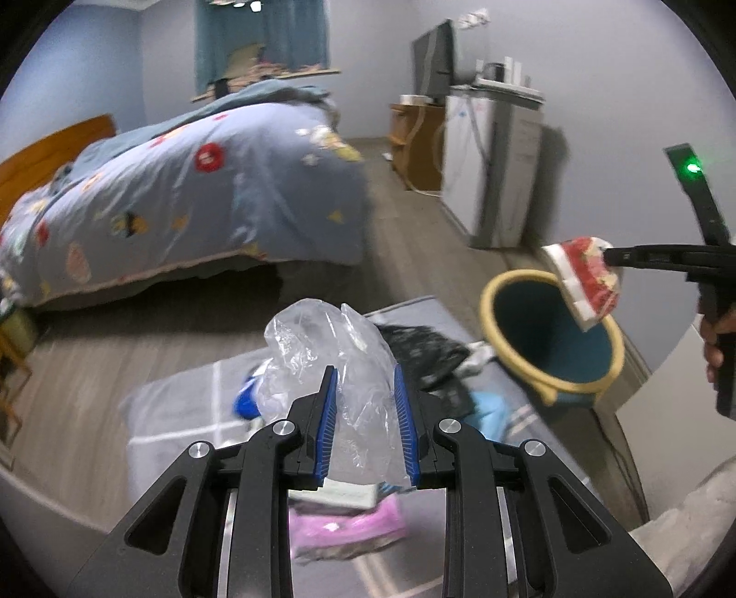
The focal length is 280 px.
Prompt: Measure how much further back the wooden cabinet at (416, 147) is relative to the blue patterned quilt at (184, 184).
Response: 810mm

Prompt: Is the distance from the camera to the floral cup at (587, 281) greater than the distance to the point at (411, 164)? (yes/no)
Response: no

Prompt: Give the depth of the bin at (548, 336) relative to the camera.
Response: 497mm

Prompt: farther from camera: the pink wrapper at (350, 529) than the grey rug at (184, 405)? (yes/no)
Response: no

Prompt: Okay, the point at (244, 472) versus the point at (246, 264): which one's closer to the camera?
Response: the point at (244, 472)

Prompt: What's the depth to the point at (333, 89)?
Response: 2342mm

